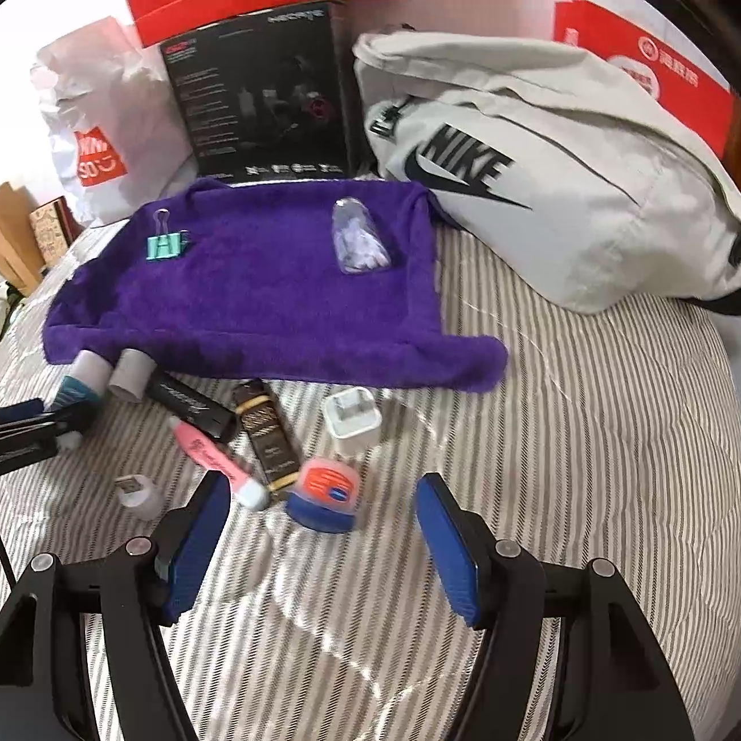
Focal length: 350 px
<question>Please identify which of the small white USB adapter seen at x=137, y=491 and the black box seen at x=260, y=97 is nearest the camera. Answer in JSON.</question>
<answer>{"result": "small white USB adapter"}</answer>
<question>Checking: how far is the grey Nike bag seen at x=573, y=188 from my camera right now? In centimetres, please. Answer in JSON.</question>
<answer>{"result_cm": 16}</answer>
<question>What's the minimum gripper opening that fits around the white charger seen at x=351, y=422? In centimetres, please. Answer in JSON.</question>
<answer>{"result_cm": 3}</answer>
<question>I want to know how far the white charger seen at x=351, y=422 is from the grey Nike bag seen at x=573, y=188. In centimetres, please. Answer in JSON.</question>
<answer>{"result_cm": 21}</answer>
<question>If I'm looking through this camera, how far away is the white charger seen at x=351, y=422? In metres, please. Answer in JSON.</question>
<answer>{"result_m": 0.18}</answer>
